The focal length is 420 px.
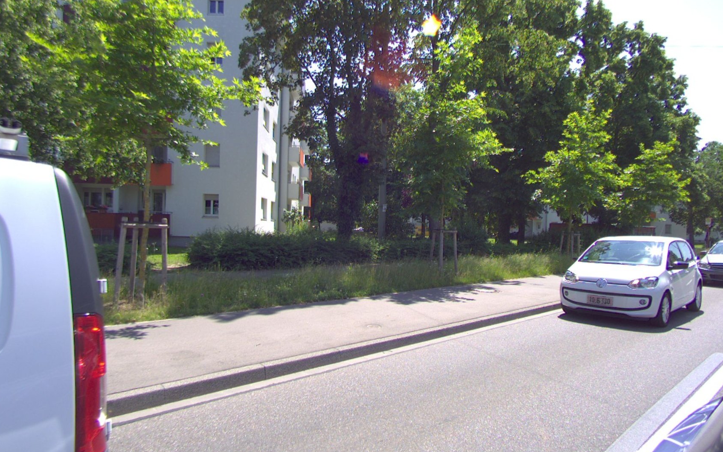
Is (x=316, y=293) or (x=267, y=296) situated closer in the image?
(x=267, y=296)

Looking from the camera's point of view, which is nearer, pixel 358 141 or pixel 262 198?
pixel 358 141

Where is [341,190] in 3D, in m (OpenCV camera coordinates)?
(-0.74, -1.19, 14.75)

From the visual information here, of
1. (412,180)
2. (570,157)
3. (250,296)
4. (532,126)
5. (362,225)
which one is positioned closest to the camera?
(250,296)

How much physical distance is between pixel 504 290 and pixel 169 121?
7.83 meters

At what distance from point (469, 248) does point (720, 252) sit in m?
8.27

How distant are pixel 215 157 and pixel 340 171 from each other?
10.8m

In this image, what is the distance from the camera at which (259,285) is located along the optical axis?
318 inches

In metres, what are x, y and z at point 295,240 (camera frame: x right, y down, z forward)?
(-2.19, 0.46, 13.86)

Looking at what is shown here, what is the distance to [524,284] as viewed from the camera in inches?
436

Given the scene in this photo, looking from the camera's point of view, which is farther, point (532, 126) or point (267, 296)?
point (532, 126)

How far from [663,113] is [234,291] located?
3552 centimetres

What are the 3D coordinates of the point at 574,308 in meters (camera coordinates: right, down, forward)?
(3.95, 1.47, 8.12)

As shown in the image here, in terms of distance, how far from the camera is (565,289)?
8.12m

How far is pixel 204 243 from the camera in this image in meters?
12.3

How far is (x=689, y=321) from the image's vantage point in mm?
7695

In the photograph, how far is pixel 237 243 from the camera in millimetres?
11522

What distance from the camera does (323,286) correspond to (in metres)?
8.64

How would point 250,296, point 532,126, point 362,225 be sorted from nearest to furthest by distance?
point 250,296 < point 362,225 < point 532,126

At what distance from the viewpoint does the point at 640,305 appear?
722 centimetres

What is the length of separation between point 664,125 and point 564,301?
3113 centimetres

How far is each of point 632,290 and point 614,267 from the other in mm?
565

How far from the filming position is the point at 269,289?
8.09 meters
